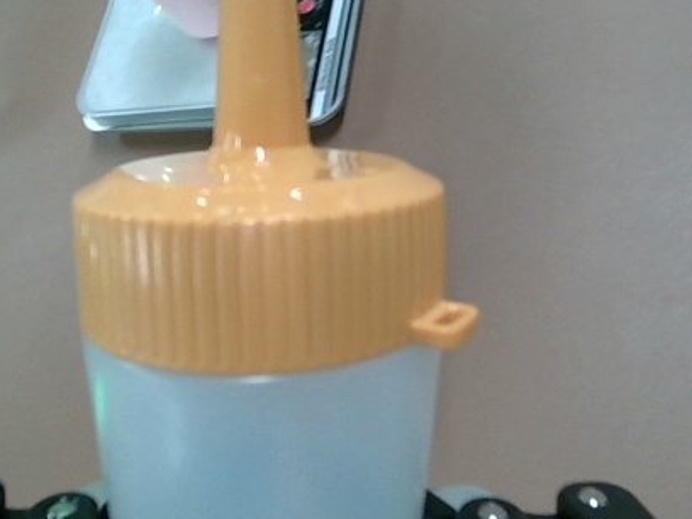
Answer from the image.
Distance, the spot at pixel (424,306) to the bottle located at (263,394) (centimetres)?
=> 2.2 cm
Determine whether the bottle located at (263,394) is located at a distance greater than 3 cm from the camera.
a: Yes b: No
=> a
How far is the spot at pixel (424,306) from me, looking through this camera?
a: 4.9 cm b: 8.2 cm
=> b
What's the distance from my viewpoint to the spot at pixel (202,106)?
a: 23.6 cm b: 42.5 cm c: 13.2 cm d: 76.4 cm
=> b
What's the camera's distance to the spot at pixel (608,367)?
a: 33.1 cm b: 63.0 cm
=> a
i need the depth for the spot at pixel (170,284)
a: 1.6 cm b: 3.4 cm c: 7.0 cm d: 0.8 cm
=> c
